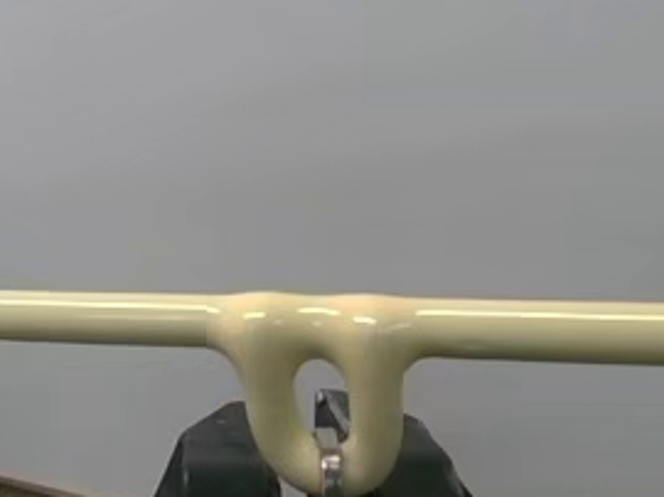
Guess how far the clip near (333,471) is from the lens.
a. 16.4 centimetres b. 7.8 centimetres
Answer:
b.
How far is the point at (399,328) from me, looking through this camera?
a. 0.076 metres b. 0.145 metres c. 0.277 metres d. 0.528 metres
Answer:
a.
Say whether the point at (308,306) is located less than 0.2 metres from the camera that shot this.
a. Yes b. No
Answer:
a.
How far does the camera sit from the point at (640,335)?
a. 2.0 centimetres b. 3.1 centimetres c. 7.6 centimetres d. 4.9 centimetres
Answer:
c.
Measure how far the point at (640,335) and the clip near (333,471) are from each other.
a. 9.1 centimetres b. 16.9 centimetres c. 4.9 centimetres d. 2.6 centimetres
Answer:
d.
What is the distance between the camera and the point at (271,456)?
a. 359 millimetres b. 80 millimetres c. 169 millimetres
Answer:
b.
